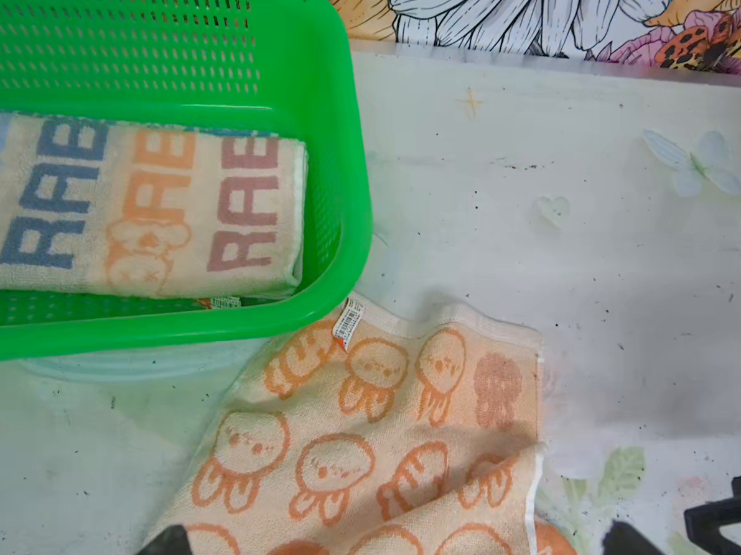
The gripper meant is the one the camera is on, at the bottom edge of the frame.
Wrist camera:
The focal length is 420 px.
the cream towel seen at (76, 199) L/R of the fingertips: Left.
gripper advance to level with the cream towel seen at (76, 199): 227mm.
